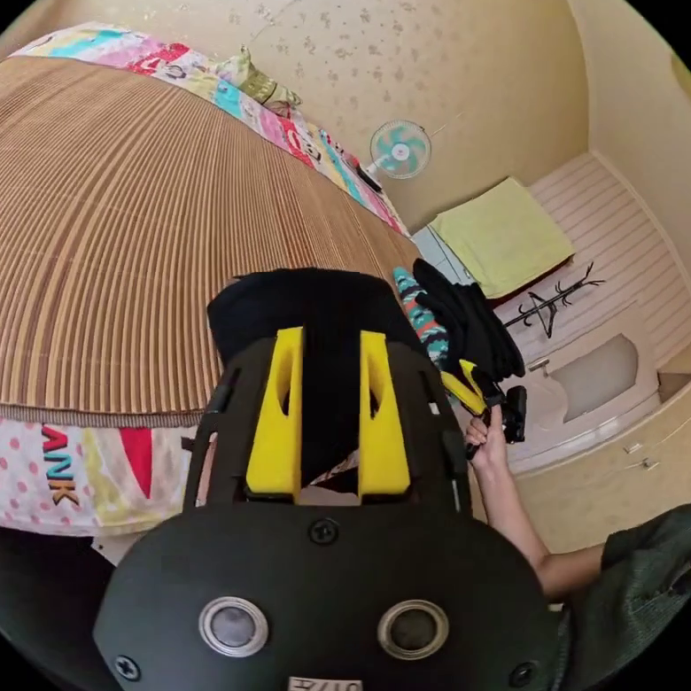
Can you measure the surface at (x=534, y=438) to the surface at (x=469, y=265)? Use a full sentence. The actual distance between the surface at (x=534, y=438) and the surface at (x=469, y=265) is close to 1.77 meters.
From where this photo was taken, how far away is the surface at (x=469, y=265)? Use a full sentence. The surface at (x=469, y=265) lies at roughly 2.07 meters from the camera.
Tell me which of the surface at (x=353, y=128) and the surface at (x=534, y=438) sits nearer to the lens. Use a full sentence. Between the surface at (x=353, y=128) and the surface at (x=534, y=438), the one closer to the camera is the surface at (x=353, y=128).
